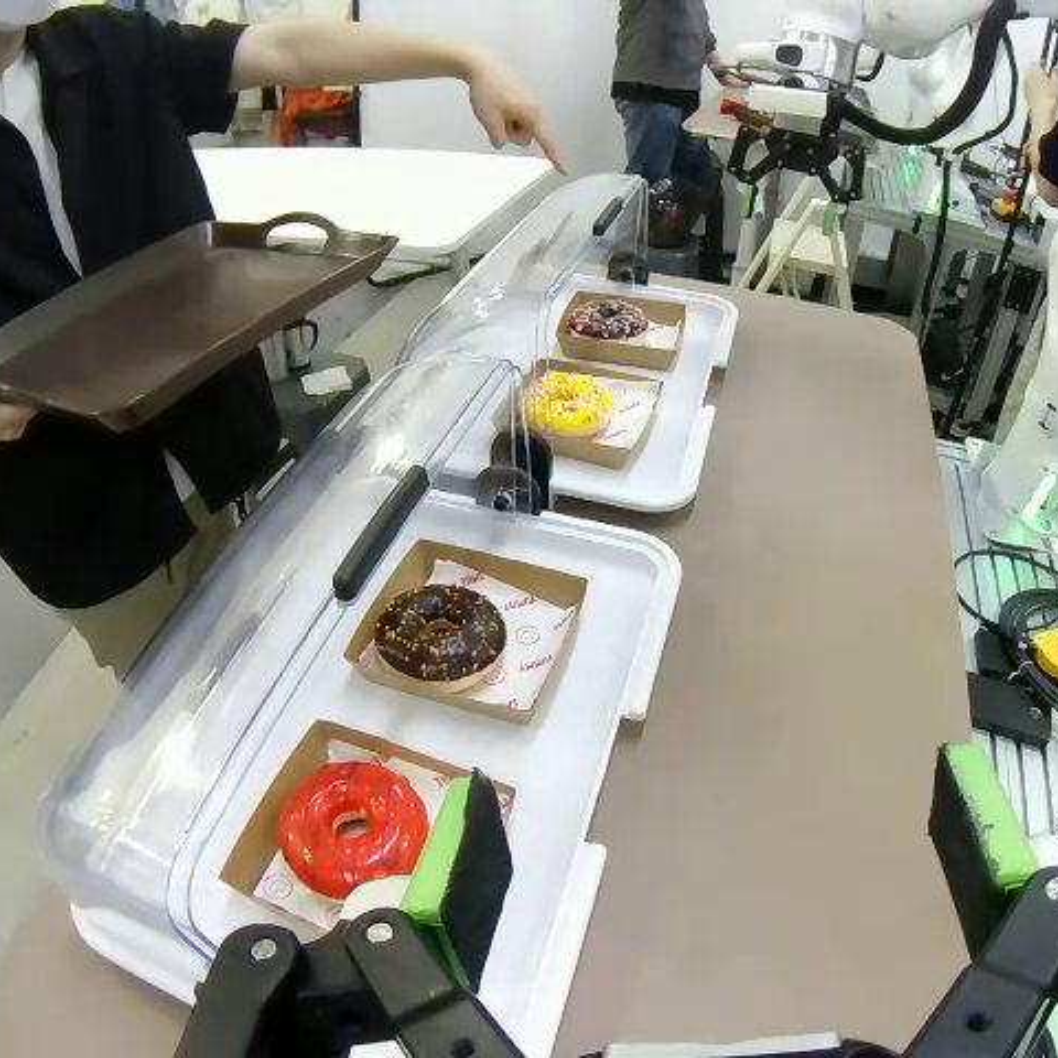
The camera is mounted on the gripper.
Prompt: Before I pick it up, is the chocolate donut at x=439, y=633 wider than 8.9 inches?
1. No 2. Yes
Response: 1

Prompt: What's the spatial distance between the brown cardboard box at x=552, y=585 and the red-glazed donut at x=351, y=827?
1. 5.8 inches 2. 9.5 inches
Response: 2

